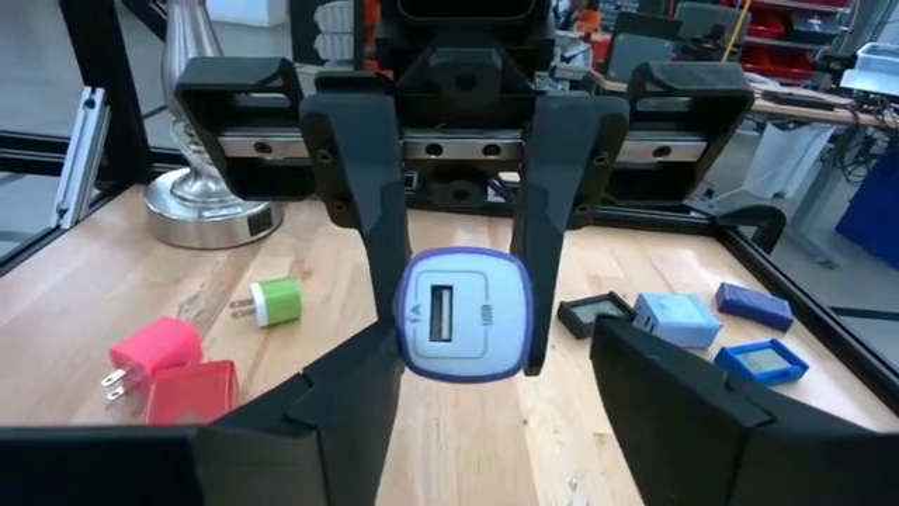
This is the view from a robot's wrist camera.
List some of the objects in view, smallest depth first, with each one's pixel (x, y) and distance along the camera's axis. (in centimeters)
1. red usb wall charger: [167, 342]; 27.7 cm
2. light blue plastic box: [680, 319]; 36.8 cm
3. silver metal lamp base: [173, 219]; 40.6 cm
4. dark blue box: [774, 312]; 40.9 cm

